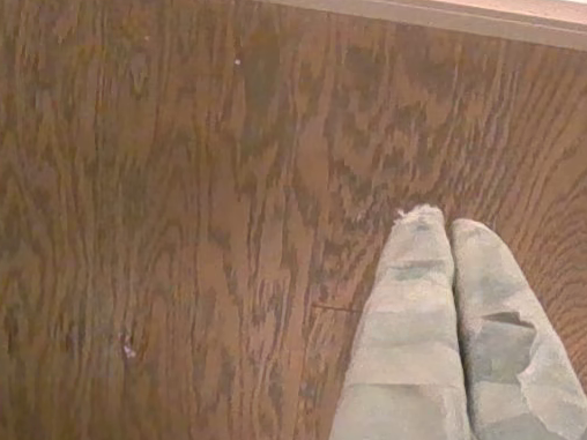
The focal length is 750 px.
How far away from the viewer does the spot at pixel (34, 192) sit, in inches? No need to be exact. Reply in plain English.
Answer: Roughly 23 inches from the viewpoint.
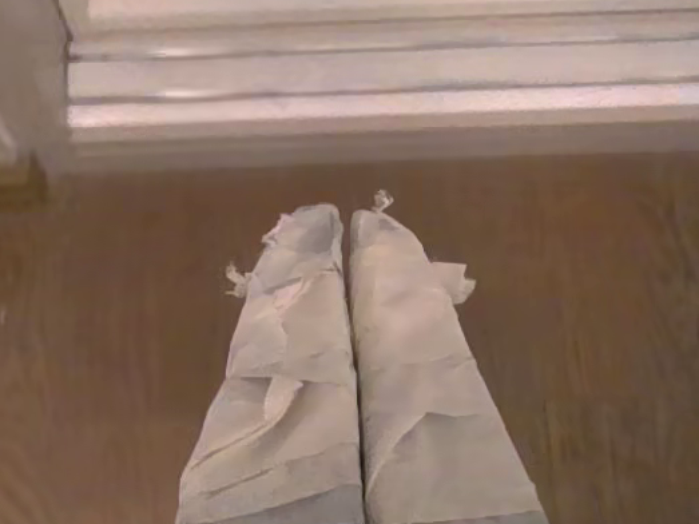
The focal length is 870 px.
How far away from the viewer does the spot at pixel (531, 265) sit, in inches? No need to be exact. Reply in plain English.
Answer: Roughly 30 inches from the viewpoint.
